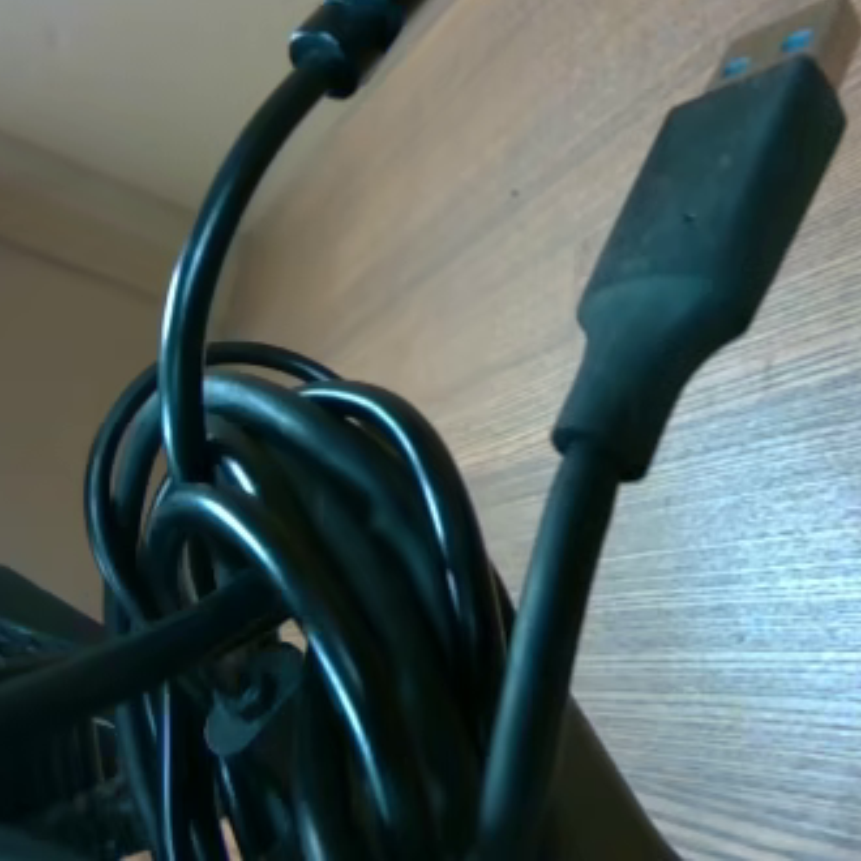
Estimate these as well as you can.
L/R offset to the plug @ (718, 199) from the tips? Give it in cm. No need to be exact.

Estimate: 3 cm to the right.

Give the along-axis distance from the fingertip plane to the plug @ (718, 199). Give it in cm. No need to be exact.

That'd be 3 cm.

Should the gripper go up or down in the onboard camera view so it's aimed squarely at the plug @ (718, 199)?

In the picture, up.

